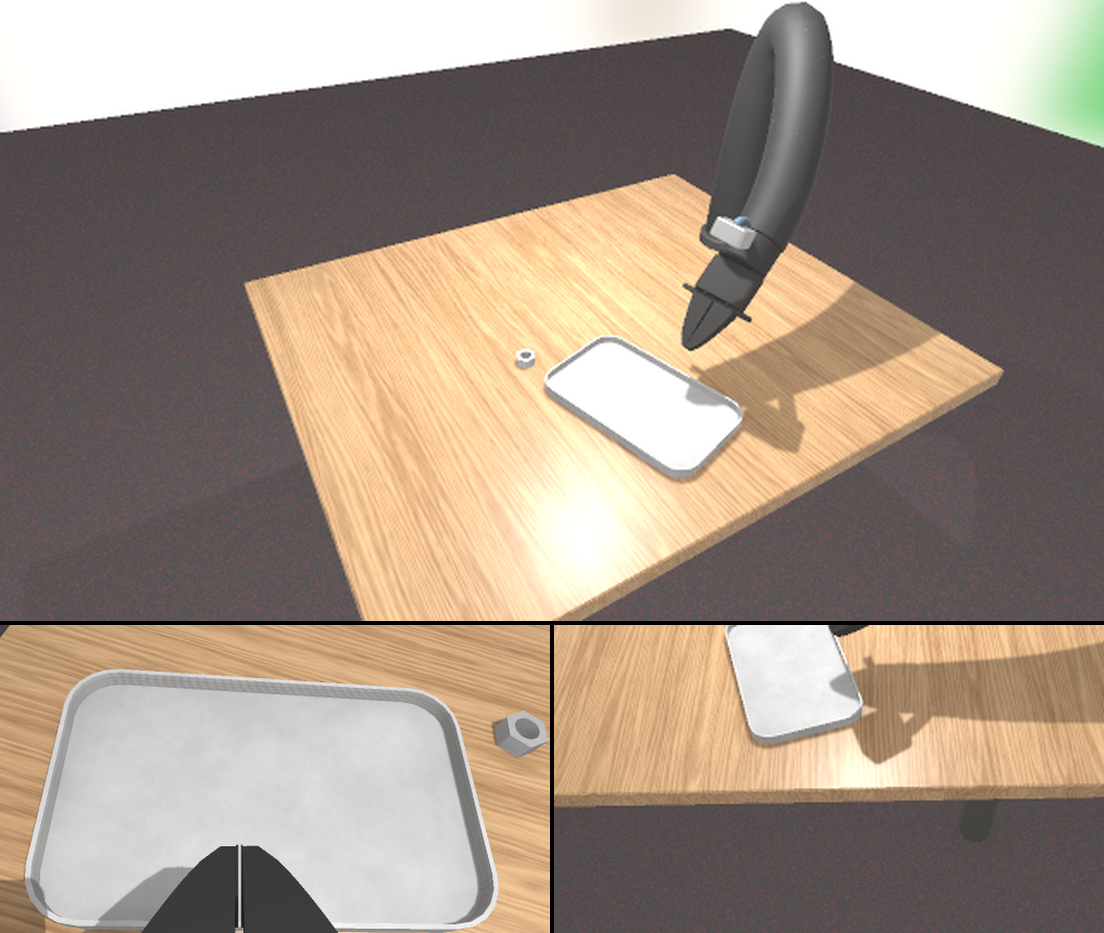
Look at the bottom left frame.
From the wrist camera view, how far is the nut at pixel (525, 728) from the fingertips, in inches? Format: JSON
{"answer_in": 9}
